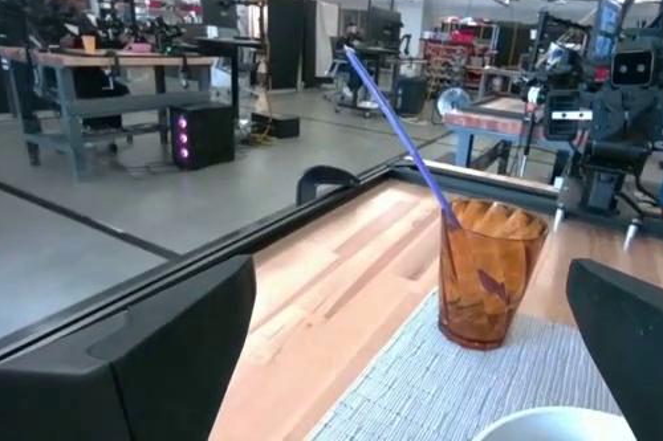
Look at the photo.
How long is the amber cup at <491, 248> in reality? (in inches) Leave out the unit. 5.4
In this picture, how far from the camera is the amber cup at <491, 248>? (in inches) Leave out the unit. 13.3
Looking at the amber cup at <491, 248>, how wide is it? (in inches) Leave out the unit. 3.0
